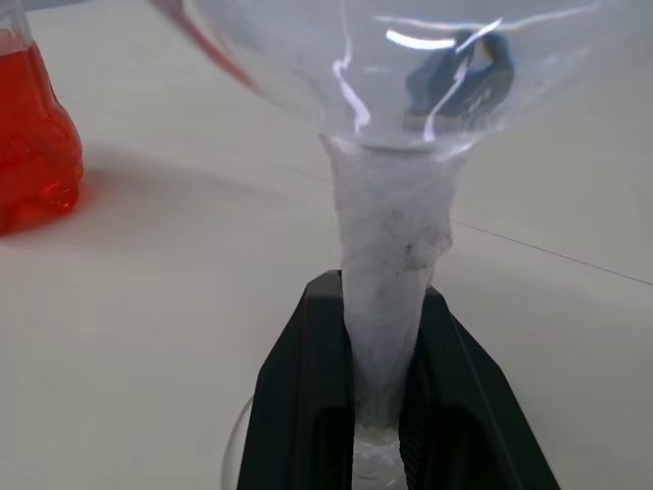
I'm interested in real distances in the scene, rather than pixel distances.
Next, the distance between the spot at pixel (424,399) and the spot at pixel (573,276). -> Somewhere around 13.8 cm.
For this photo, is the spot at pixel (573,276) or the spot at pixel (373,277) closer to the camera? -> It's the spot at pixel (373,277).
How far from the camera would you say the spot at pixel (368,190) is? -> 5.9 cm or so.
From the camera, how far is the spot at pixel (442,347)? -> Estimated at 6.1 cm.
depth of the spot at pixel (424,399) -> Close to 5.8 cm.
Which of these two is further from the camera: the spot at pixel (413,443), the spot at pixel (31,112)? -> The spot at pixel (31,112) is further.
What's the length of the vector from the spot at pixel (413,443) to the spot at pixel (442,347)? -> About 1.6 cm.
